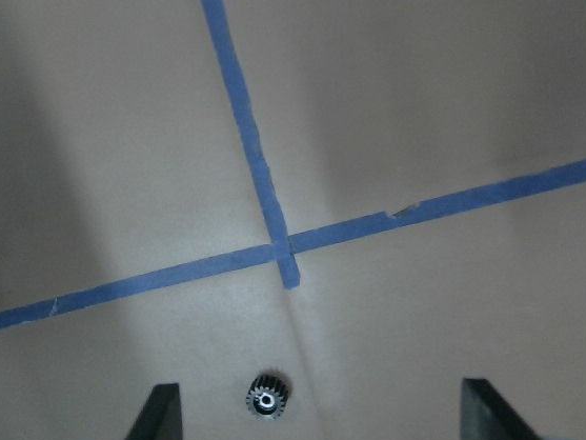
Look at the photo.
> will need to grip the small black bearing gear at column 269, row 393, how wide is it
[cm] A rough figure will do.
2
